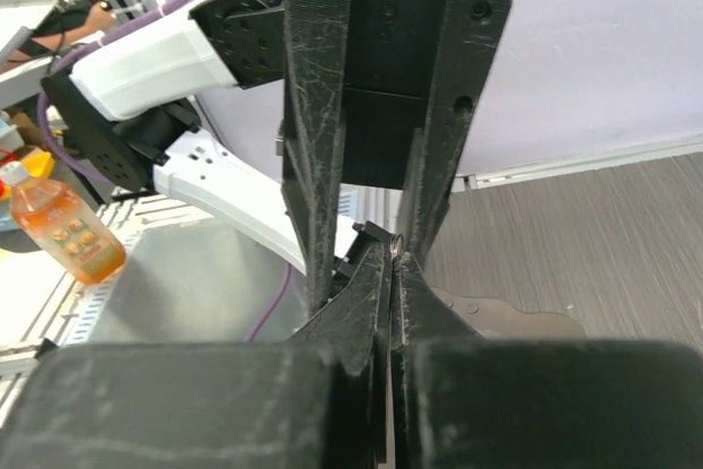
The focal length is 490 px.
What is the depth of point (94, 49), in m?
0.376
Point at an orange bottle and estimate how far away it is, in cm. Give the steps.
Location: (53, 215)
Edge pixels: (3, 164), (111, 272)
Apparent size = √((111 − 3)² + (272 − 164)²) = 153 px
Physical size ≈ 20.0 cm
Distance = focal length × physical size / apparent size = 490 × 20.0 / 153 = 64.1 cm
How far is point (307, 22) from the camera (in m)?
0.158
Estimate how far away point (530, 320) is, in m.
0.541
